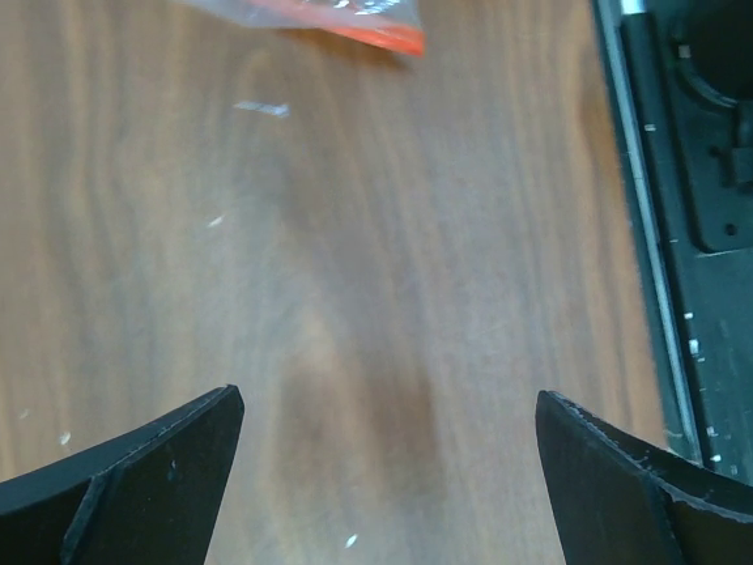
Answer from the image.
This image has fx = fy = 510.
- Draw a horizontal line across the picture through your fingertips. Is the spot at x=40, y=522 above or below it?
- Below
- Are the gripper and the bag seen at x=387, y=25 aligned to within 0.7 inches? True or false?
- False
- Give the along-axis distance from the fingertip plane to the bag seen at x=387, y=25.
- 198 millimetres
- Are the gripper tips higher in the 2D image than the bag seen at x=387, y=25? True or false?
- False
